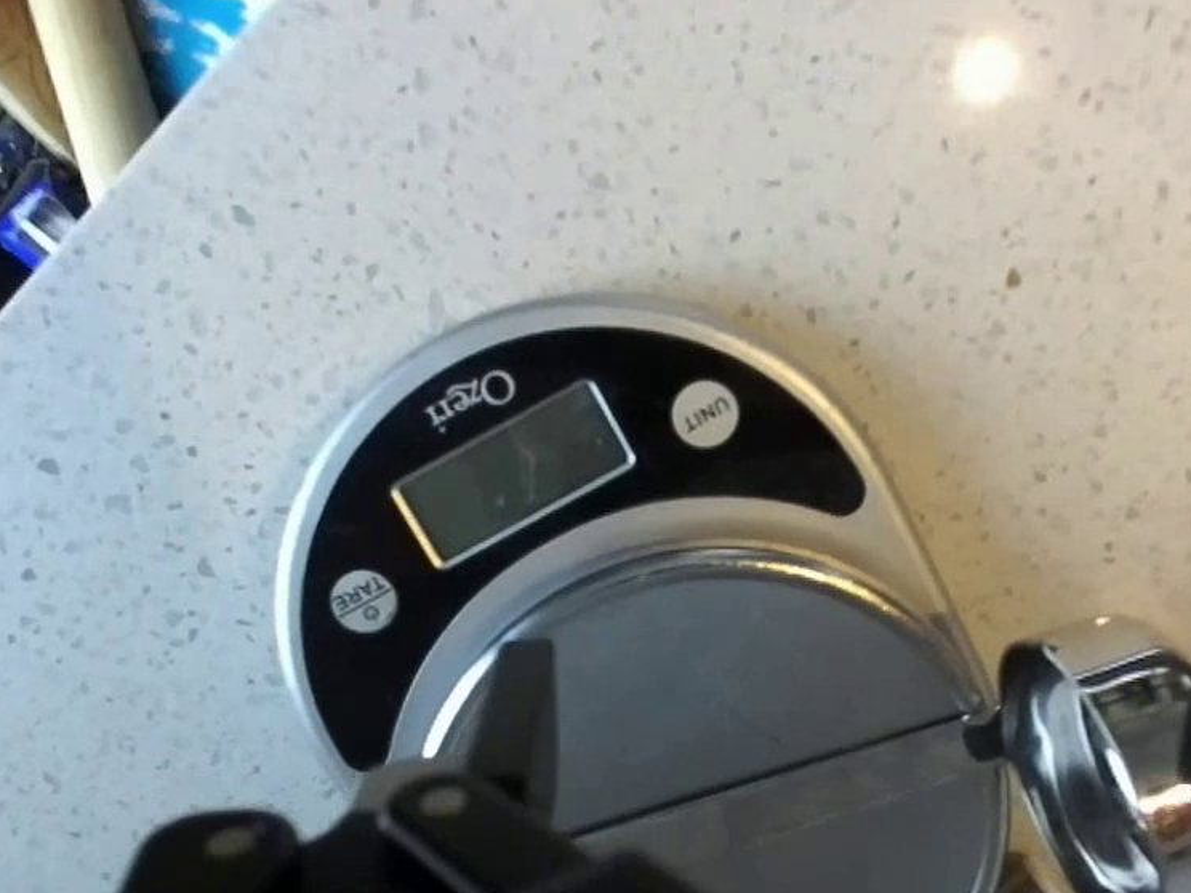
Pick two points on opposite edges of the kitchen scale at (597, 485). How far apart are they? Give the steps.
Real size ≈ 16.5 cm
Edge pixels: (309, 471), (983, 714)
Size in pixels = √((983 - 309)² + (714 - 471)²) = 716 px
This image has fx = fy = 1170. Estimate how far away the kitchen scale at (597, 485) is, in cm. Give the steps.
Depth = focal length × real size / size in pixels = 1170 × 16.5 / 716 = 27.0 cm
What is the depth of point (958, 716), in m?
0.27
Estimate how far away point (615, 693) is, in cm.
26.9
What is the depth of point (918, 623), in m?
0.27
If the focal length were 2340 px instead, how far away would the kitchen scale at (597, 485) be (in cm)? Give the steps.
Depth = focal length × real size / size in pixels = 2340 × 16.5 / 716 = 53.9 cm
